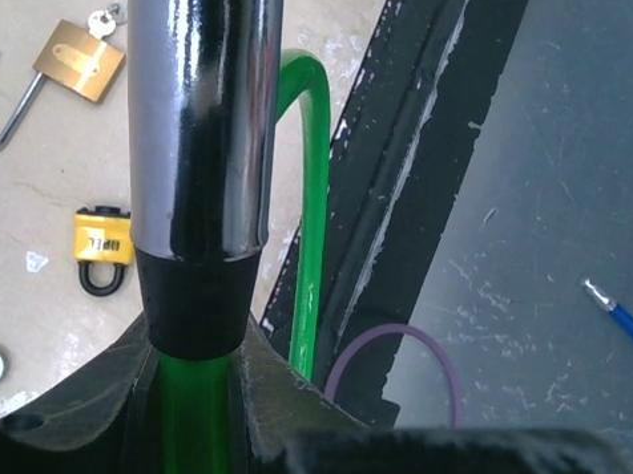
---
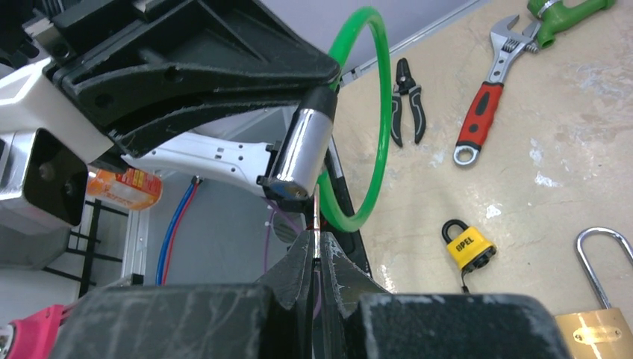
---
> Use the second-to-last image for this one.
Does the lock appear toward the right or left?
left
